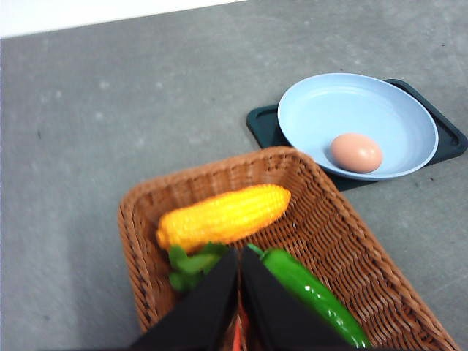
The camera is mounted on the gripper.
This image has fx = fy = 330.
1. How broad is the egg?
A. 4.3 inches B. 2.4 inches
B
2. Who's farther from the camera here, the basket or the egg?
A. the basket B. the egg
B
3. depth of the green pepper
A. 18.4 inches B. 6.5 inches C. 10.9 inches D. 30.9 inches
C
